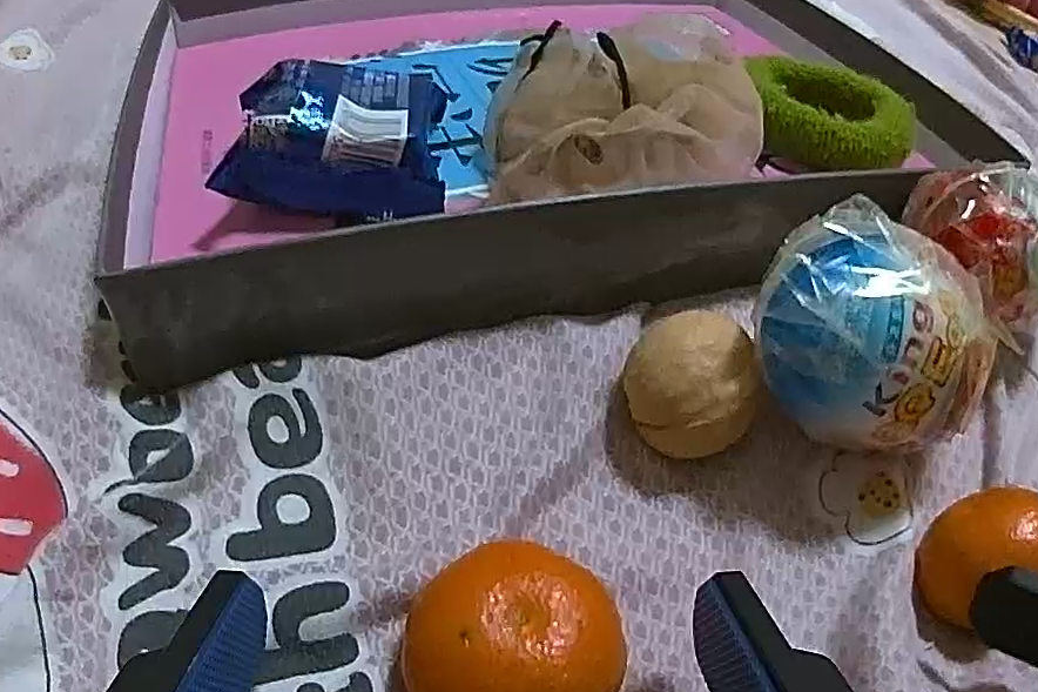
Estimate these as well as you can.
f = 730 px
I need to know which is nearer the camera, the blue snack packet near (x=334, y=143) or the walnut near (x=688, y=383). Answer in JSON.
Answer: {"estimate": "walnut"}
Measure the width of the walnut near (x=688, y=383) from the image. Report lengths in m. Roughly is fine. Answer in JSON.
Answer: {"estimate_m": 0.03}
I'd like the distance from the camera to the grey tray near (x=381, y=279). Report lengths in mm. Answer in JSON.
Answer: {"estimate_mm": 157}
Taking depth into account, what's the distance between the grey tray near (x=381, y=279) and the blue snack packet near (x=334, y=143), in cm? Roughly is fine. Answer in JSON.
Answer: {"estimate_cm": 5}
